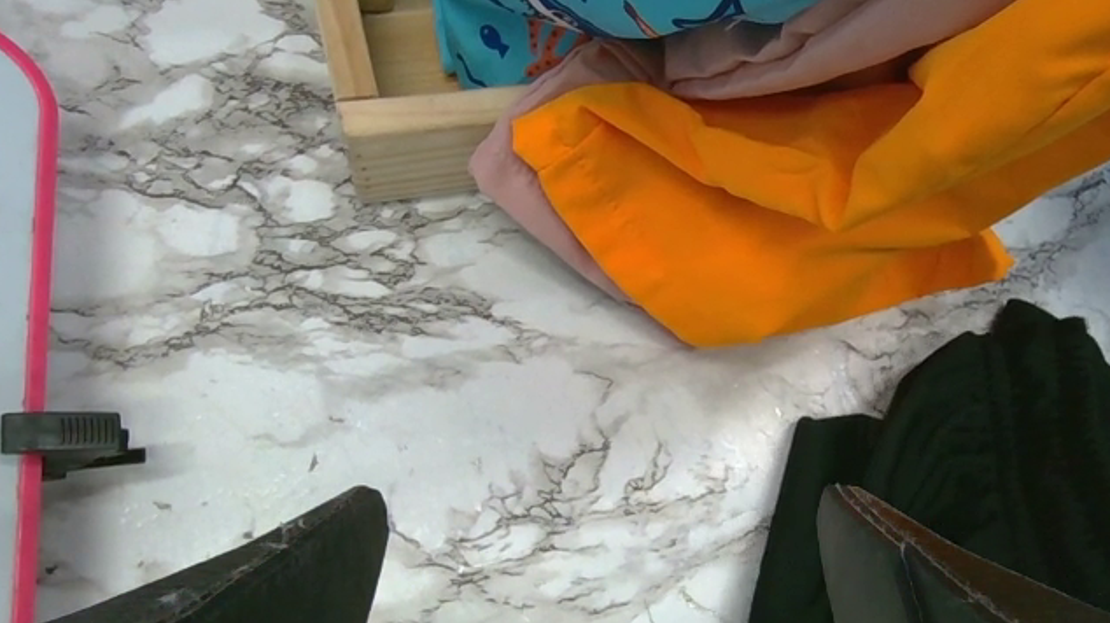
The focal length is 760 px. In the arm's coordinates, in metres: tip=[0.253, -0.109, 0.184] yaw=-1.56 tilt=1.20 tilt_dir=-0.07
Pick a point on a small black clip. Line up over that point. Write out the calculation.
Small black clip: at (81, 441)
Where the gripper would land: (532, 582)
Gap right in the image ≈ -0.152 m
Gap up in the image ≈ 0.038 m
Image right, in the arm's axes = (cos(yaw), sin(yaw)) = (cos(-1.56), sin(-1.56)) = (0.011, -1.000)
Image up, in the arm's axes = (-sin(yaw), cos(yaw)) = (1.000, 0.011)
Move = gap right × image right + gap up × image up = -0.152 × (0.011, -1.000) + 0.038 × (1.000, 0.011) = (0.036, 0.152) m
Goal = tip + move = (0.253, -0.109) + (0.036, 0.152) = (0.289, 0.043) m
Length of the move = √(0.036² + 0.152²) = 0.156 m
Lined up to begin with (within 0.02 m)? 0.156 ≥ 0.02, so no
